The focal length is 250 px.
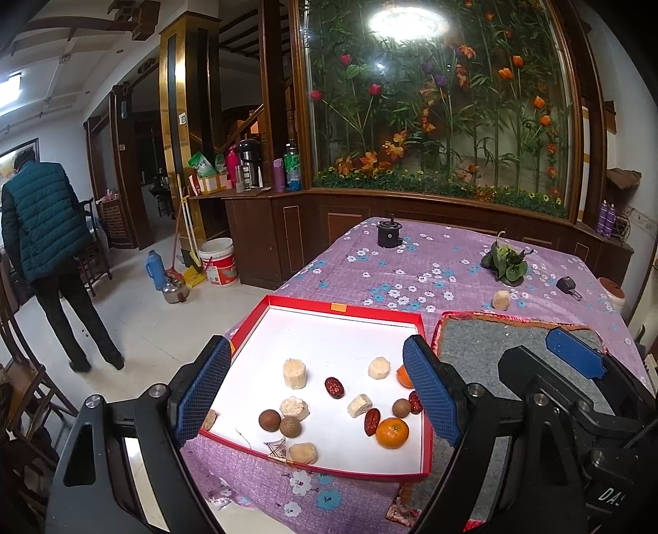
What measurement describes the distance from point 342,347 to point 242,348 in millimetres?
147

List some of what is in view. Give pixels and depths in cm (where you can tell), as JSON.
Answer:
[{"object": "grey felt mat", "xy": [514, 341], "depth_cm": 31.1}, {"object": "white floor", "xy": [185, 349], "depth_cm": 141.0}, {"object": "person", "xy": [45, 255]}, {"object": "black cylinder", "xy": [389, 234], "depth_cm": 66.2}]

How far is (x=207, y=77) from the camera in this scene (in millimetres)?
1662

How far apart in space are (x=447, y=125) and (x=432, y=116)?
0.331ft

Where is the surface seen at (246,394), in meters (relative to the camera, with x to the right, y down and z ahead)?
(-0.085, 0.155, 0.278)

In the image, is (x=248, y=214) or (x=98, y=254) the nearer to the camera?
(x=248, y=214)

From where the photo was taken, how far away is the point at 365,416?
0.24 metres

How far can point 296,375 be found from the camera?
276mm

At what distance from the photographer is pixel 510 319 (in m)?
0.35

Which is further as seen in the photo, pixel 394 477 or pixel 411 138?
pixel 411 138

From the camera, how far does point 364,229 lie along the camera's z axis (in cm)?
80.8

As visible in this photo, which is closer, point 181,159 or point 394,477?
point 394,477

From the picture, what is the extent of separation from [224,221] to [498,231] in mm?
2256

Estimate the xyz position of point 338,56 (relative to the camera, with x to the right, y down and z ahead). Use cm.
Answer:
(14.0, -134.1, 117.3)

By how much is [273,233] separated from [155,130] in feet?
13.52

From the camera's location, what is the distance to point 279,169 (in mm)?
1572

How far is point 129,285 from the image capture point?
217.5cm

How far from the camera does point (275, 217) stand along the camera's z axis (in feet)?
5.41
